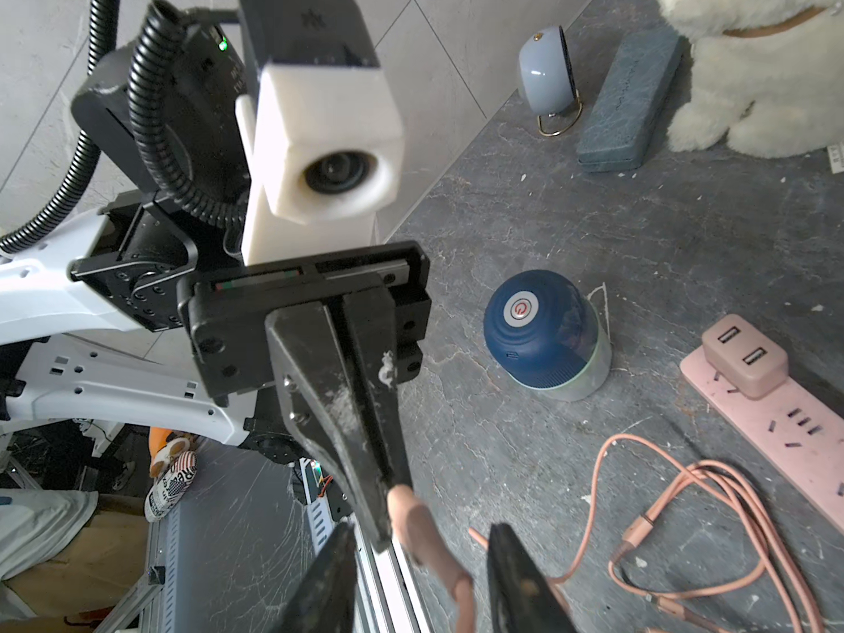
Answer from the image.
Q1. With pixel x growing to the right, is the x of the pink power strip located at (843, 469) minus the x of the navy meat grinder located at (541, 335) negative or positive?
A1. positive

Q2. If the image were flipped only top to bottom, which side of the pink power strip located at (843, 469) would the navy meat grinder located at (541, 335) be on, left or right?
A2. left

